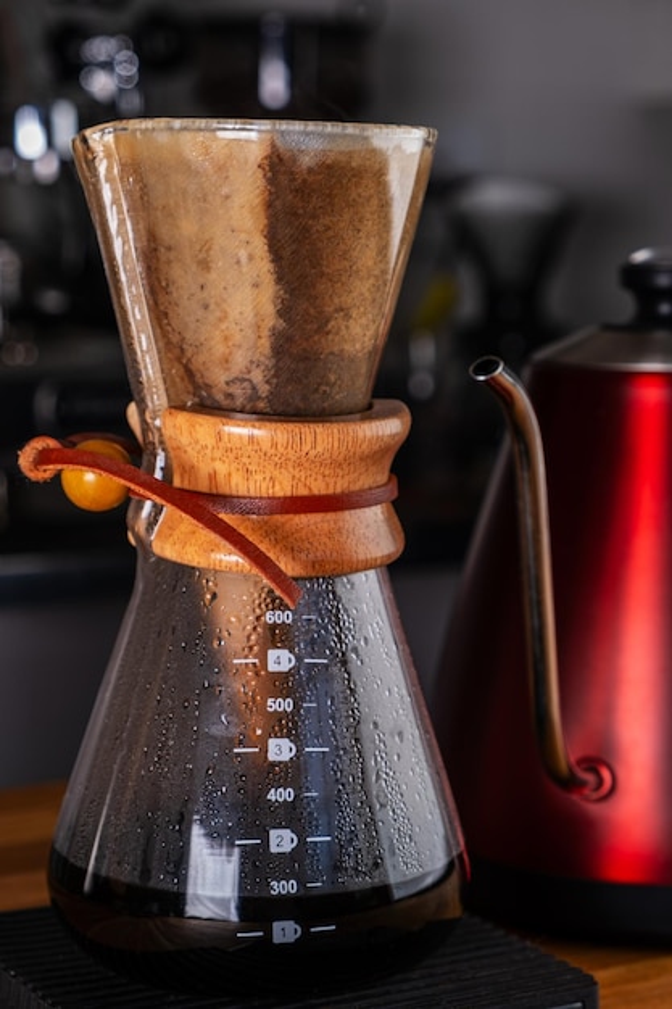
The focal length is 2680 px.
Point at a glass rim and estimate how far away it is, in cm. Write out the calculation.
Location: (261, 126)
Edge pixels: (87, 126), (435, 129)
Apparent size = sqrt((435 - 87)^2 + (129 - 126)^2) = 348 px
Physical size: about 8.9 cm
Depth = focal length * physical size / apparent size = 2680 * 8.9 / 348 = 68.5 cm
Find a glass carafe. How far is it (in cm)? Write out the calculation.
Location: (211, 655)
Edge pixels: (257, 126), (257, 977)
Apparent size = 977 - 126 = 851 px
Physical size: about 22.3 cm
Depth = focal length * physical size / apparent size = 2680 * 22.3 / 851 = 70.2 cm
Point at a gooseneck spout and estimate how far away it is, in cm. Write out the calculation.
Location: (540, 585)
Edge pixels: (498, 360), (572, 792)
Apparent size = sqrt((572 - 498)^2 + (792 - 360)^2) = 438 px
Physical size: about 12.7 cm
Depth = focal length * physical size / apparent size = 2680 * 12.7 / 438 = 77.7 cm
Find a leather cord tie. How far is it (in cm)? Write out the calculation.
Location: (199, 503)
Edge pixels: (21, 458), (392, 500)
Apparent size = sqrt((392 - 21)^2 + (500 - 458)^2) = 373 px
Physical size: about 9.8 cm
Depth = focal length * physical size / apparent size = 2680 * 9.8 / 373 = 70.4 cm
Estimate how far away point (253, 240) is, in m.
0.69
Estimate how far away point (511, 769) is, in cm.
80.7
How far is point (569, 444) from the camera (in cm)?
81.1
